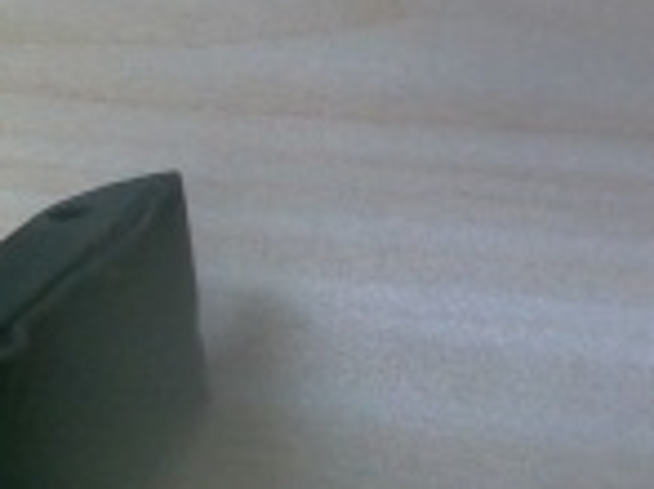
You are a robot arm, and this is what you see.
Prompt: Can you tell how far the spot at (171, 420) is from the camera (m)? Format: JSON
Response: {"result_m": 0.090}

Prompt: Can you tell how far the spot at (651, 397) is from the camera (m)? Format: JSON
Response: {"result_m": 0.095}

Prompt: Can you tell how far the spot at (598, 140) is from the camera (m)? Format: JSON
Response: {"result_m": 0.107}

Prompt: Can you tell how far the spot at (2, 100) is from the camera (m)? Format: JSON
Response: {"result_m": 0.126}

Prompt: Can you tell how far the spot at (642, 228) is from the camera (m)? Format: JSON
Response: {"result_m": 0.102}

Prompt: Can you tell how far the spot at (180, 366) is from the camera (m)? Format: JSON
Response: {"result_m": 0.089}

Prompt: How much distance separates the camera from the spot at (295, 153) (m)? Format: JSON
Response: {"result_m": 0.115}

